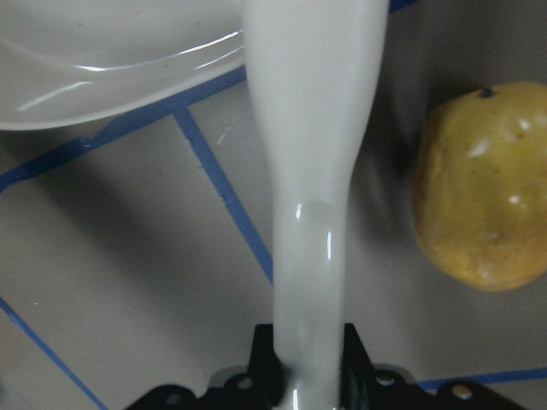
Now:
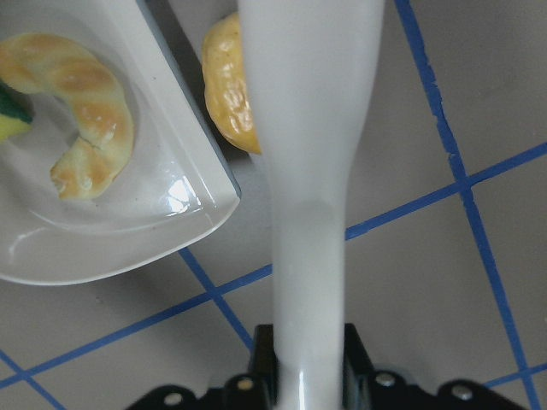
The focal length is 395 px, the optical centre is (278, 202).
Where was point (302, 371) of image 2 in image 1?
moved
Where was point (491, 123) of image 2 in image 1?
out of view
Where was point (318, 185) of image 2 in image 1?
moved
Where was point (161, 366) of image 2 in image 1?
out of view
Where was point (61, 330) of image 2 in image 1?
hidden
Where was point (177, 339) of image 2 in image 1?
out of view
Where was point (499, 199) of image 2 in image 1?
out of view
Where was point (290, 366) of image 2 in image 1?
moved
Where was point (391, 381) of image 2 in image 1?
on the gripper
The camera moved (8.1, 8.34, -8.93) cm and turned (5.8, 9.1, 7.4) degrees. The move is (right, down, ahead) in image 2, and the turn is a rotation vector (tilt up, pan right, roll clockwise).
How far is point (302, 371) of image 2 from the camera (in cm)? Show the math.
In image 1: it moved, so can't triangulate
Estimated depth: about 13.4 cm
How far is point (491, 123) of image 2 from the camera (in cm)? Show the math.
In image 1: out of view, so can't triangulate
Estimated depth: about 30.5 cm
